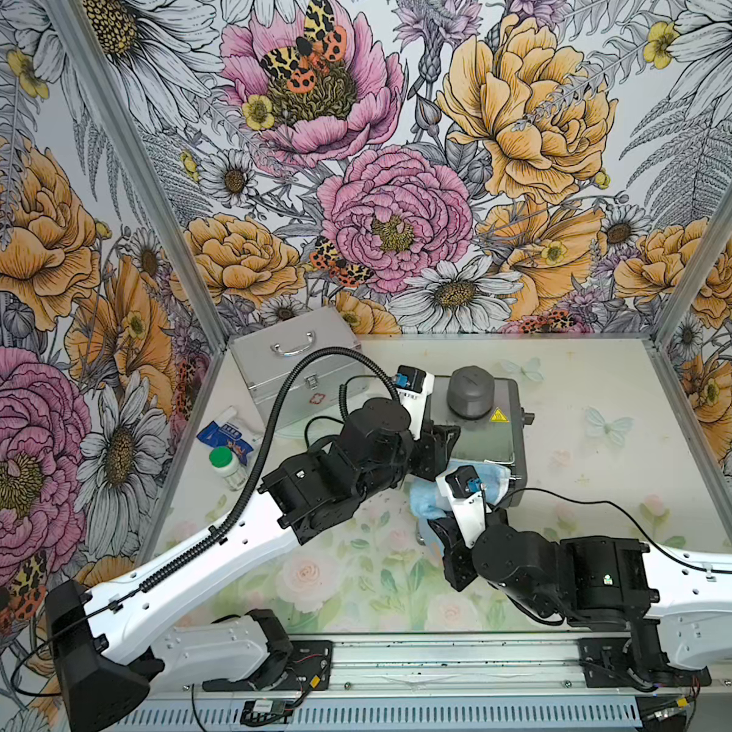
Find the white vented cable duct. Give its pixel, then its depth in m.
(218, 715), 0.714 m
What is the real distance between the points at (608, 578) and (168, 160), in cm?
103.5
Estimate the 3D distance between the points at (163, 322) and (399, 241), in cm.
55.2
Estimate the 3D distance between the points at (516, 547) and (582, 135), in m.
0.793
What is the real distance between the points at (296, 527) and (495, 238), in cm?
79.8
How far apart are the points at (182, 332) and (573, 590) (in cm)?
100.8
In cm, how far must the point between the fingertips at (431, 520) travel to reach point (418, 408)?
17.1
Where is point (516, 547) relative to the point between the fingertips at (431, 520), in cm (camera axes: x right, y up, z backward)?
8.0, 3.5, 20.3
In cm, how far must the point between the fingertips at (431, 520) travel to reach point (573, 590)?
22.8
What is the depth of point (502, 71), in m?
0.805
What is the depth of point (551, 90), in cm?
82.6
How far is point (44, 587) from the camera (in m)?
0.695
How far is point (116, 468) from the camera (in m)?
0.857
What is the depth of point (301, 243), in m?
1.059
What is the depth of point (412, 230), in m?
1.030
